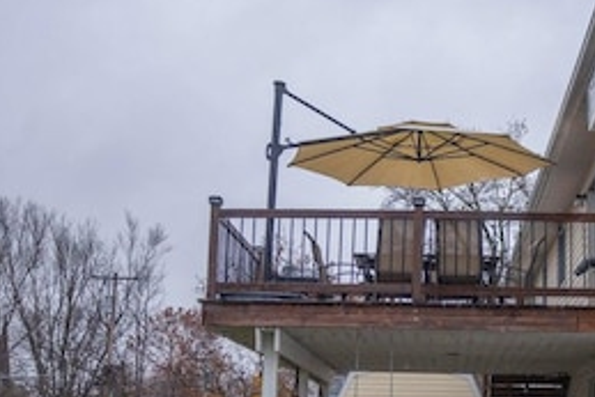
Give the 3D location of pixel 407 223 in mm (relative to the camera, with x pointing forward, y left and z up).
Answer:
(8968, -1029, -238)

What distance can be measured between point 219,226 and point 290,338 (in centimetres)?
150

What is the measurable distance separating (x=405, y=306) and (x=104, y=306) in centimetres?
3371

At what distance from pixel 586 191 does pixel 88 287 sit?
103 ft

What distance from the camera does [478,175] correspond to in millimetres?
9892

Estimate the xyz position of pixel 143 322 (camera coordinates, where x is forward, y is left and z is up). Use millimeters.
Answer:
(42727, 6636, -5446)

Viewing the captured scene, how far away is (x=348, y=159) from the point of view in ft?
32.9

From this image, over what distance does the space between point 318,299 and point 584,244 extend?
165 inches

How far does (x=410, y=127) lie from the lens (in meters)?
9.07

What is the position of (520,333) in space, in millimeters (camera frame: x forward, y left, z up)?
(8783, -2068, -1255)

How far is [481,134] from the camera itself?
29.8 ft

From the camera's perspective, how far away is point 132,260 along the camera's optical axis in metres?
43.8

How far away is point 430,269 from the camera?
9.29m

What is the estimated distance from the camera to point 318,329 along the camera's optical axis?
9011 mm

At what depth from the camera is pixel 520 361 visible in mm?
11322

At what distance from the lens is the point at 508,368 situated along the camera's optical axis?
1203cm

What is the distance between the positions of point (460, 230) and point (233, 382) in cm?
3464
